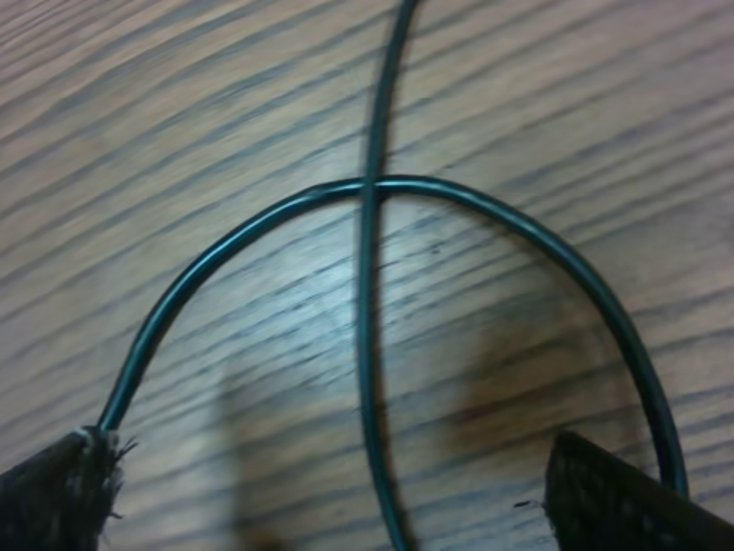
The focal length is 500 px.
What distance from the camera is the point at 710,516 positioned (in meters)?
0.066

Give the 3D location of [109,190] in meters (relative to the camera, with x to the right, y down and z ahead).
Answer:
(-0.077, -0.025, 0.144)

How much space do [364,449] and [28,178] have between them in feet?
0.427

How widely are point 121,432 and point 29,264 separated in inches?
2.31

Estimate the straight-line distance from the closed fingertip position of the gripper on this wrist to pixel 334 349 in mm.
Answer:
42

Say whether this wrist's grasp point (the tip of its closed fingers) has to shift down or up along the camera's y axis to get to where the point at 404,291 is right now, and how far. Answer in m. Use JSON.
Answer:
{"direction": "up", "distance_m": 0.030}

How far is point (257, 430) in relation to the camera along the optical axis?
0.442 ft

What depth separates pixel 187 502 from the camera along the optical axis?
13.5 cm

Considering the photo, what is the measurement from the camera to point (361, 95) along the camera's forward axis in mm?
139

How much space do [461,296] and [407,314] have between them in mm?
15

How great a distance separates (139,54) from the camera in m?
0.146

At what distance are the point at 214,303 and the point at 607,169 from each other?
111 mm

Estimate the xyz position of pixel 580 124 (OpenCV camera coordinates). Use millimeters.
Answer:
(55, -39, 132)

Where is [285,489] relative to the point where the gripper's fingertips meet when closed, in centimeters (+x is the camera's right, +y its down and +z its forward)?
(-1.6, 2.3, 3.8)

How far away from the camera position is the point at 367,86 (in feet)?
0.455

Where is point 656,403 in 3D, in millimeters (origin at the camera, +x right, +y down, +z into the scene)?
(68, 30, 121)

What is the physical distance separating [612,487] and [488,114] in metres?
0.096

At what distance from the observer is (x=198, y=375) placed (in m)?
0.137

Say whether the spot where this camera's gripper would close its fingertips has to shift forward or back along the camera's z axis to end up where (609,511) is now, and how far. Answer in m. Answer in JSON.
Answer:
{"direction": "back", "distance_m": 0.019}

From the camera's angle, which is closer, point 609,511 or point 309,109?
point 609,511

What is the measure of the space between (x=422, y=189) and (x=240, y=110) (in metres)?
0.058

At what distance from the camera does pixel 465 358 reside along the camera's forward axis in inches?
5.16

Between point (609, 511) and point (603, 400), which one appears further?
point (603, 400)

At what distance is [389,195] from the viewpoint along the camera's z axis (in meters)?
0.136
